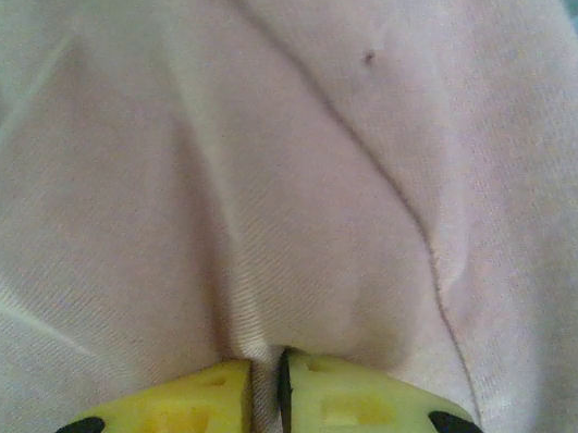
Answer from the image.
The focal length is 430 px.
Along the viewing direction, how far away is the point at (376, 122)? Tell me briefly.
3.3 inches from the camera.
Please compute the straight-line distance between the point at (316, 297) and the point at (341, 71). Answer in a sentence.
My estimate is 1.8 inches.
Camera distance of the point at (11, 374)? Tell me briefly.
3.6 inches.
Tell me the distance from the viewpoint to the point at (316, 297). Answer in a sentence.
The point at (316, 297) sits about 3.5 inches away.
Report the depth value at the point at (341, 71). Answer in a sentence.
The point at (341, 71) sits about 3.2 inches away.
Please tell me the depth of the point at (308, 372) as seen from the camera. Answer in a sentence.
That's 3.3 inches.
